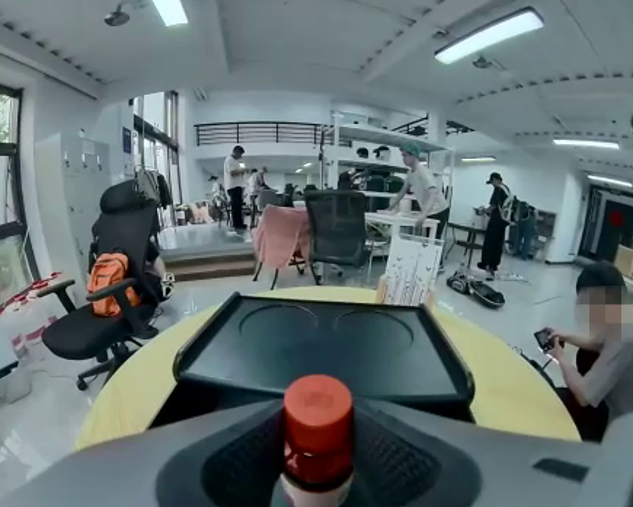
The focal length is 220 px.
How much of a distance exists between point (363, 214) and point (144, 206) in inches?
54.89

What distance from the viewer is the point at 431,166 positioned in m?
3.550

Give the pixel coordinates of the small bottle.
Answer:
[316, 452]

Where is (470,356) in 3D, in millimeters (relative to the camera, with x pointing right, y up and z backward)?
(230, -143, -258)

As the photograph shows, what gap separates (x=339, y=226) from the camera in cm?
173.8

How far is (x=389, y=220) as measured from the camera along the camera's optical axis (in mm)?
2205

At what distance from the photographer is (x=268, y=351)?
0.178m

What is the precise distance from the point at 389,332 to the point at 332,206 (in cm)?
154.0

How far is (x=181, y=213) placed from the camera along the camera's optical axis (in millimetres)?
5794

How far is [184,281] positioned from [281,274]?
3.945 feet

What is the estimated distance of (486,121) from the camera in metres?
3.463

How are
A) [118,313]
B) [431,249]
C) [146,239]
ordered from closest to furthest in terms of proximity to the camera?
[431,249], [118,313], [146,239]

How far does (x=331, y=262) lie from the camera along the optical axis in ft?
5.869

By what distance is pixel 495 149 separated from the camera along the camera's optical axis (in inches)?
174.74

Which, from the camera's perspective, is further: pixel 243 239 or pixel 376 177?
pixel 243 239

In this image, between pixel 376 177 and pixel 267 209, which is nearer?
pixel 267 209

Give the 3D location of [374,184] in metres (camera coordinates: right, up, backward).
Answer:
(0.802, 0.980, -3.007)

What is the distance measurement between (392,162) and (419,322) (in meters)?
3.099
